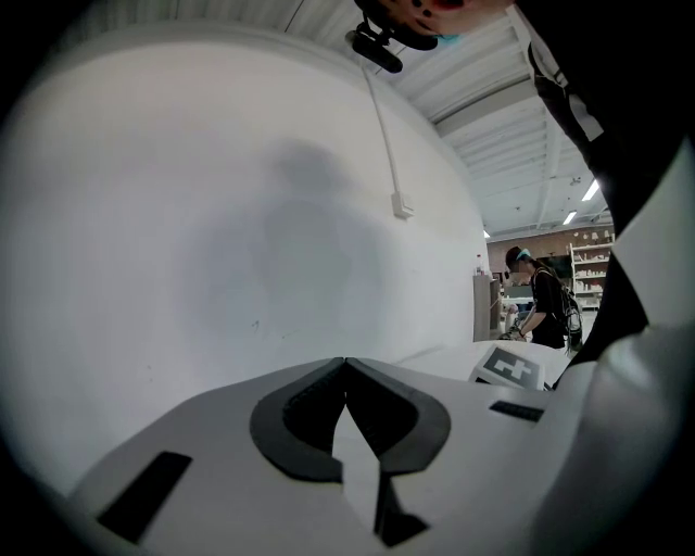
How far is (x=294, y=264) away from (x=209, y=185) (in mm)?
264

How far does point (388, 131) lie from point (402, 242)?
1.936 ft

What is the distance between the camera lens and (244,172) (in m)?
0.31

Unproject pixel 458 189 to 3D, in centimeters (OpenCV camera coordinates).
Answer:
(100.3, -78.4, 120.4)

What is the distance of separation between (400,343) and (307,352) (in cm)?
35.2

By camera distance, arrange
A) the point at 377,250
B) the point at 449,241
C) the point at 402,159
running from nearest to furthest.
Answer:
the point at 377,250 → the point at 402,159 → the point at 449,241

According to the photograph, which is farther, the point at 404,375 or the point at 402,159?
the point at 402,159

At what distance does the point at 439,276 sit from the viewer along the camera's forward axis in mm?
771

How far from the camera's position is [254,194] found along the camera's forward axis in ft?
1.05

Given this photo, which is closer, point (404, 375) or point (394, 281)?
point (404, 375)

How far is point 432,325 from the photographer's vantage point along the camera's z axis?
0.71 meters

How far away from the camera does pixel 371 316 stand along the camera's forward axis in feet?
1.61

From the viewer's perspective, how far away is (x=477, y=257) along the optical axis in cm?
125.3

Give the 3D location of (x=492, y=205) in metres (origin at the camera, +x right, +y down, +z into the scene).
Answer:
(3.255, -1.591, 2.792)

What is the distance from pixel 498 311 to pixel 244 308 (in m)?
2.16

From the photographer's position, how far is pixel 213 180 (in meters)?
0.27

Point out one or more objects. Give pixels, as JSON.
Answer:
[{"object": "person", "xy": [544, 310]}]

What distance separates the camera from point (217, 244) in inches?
10.91
